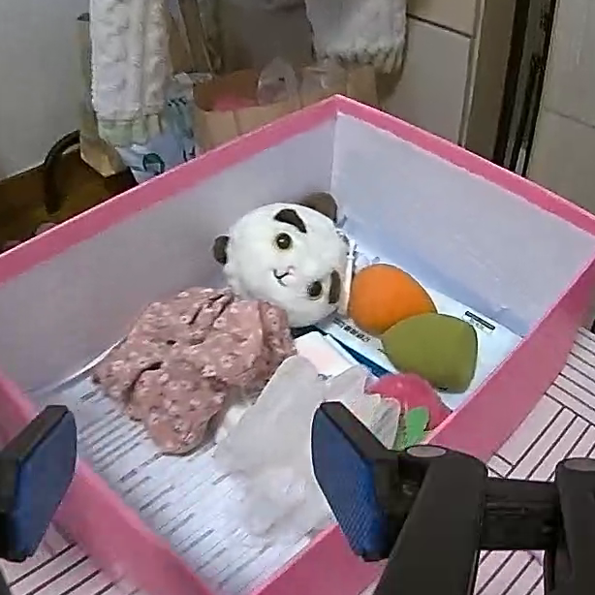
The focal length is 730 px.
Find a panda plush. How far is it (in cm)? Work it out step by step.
Location: (285, 256)
Edge pixels: (265, 205), (309, 325)
Size in the image = √((309 - 265)² + (325 - 205)²) = 128 px
Actual size ≈ 7.4 cm
Depth = focal length × actual size / size in the image = 730 × 7.4 / 128 = 42.2 cm
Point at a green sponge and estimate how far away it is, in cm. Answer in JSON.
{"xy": [435, 348], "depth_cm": 37.6}
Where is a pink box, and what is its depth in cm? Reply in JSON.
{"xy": [473, 230], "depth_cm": 41.8}
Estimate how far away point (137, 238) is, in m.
0.397
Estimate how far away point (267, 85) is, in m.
1.238
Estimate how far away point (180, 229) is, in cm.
42.0
